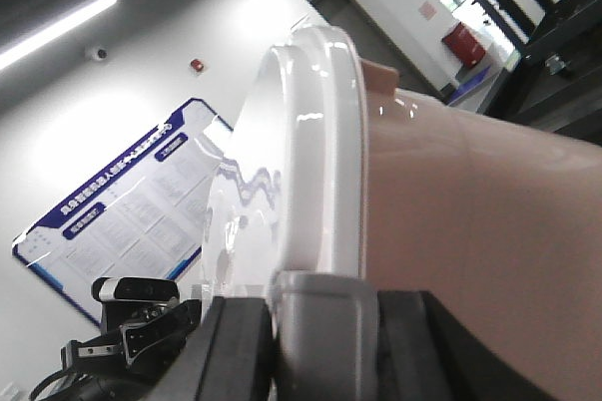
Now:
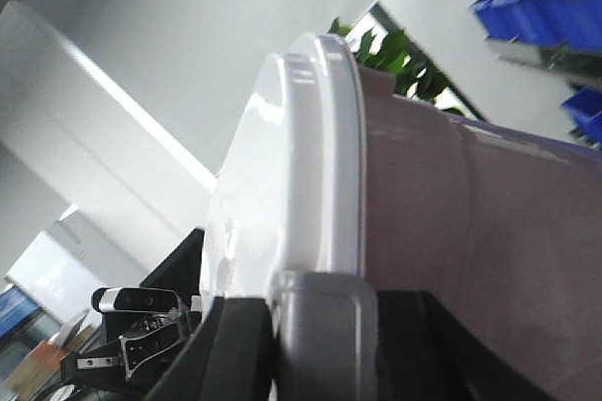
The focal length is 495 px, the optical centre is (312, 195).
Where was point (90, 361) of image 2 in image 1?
[91, 350]
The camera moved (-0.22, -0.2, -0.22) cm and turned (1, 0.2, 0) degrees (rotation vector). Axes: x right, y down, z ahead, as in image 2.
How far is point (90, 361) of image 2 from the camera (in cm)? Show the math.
In image 1: (91, 350)
Lens distortion: small
Corrected for the turn = (91, 350) rotated by (-1, -0.2, 0) degrees = (88, 360)
Parallax in x = 88 - 90 = -2 px, too small to triangulate
Estimated depth ≈ 38.6 cm
